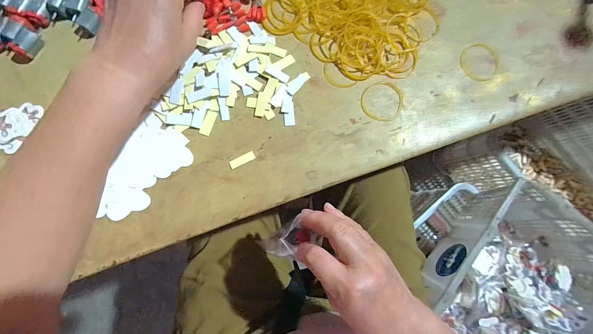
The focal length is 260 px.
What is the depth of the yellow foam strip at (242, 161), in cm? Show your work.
Endpoints: (229, 166), (254, 154)
Actual span ≈ 3.1 cm
Apparent span = √((254 - 229)² + (166 - 154)²) = 28 px
Distance = focal length × actual span / apparent span = 260 × 3.1 / 28 = 28.8 cm
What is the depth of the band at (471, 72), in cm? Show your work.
Endpoints: (459, 62), (499, 62)
Actual span ≈ 4.9 cm
Apparent span = 499 - 459 = 40 px
Distance = focal length × actual span / apparent span = 260 × 4.9 / 40 = 31.9 cm
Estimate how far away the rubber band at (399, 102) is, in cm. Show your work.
Endpoints: (359, 102), (403, 102)
Actual span ≈ 5.2 cm
Apparent span = 403 - 359 = 44 px
Distance = focal length × actual span / apparent span = 260 × 5.2 / 44 = 30.7 cm
